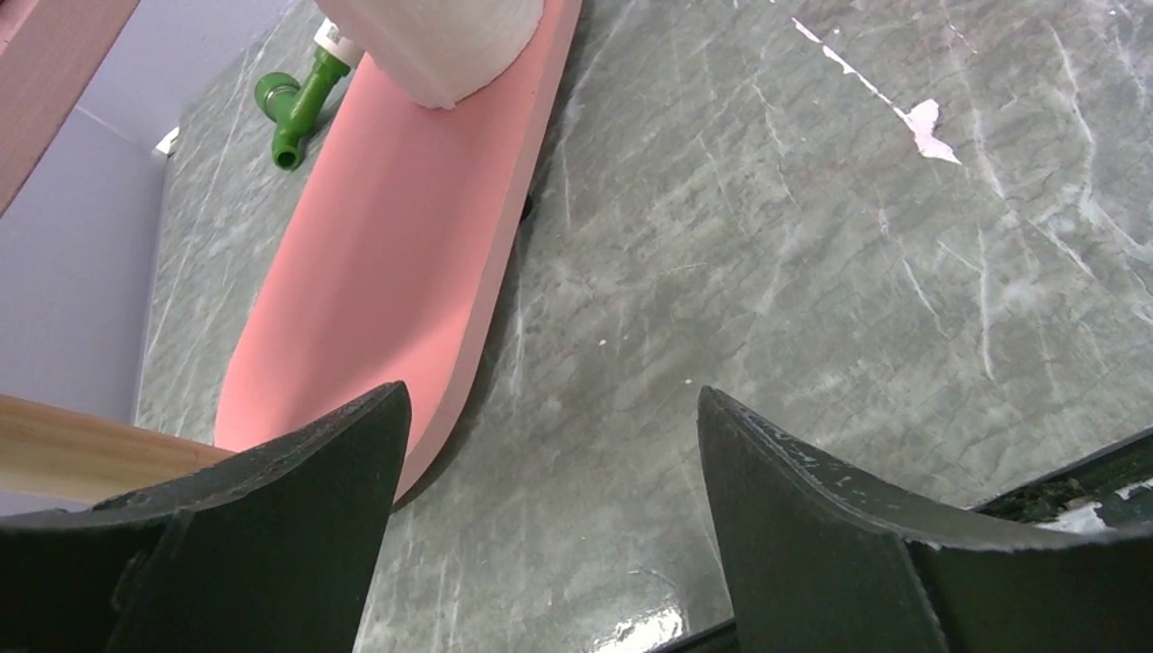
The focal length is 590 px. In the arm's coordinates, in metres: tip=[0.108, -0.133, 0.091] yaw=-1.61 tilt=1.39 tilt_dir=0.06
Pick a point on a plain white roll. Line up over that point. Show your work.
Plain white roll: pixel (442, 44)
Spot straight below the gripper: (665, 475)
Gap right in the image ≈ -0.086 m
Gap up in the image ≈ 0.218 m
Image right, in the arm's axes = (cos(yaw), sin(yaw)) = (cos(-1.61), sin(-1.61)) = (-0.039, -0.999)
Image up, in the arm's axes = (-sin(yaw), cos(yaw)) = (0.999, -0.039)
Move = gap right × image right + gap up × image up = -0.086 × (-0.039, -0.999) + 0.218 × (0.999, -0.039) = (0.221, 0.077) m
New position = tip + move = (0.108, -0.133) + (0.221, 0.077) = (0.329, -0.056) m
Distance to move = √(0.221² + 0.077²) = 0.234 m
Lined up already (within 0.02 m)? 0.234 ≥ 0.02, so no
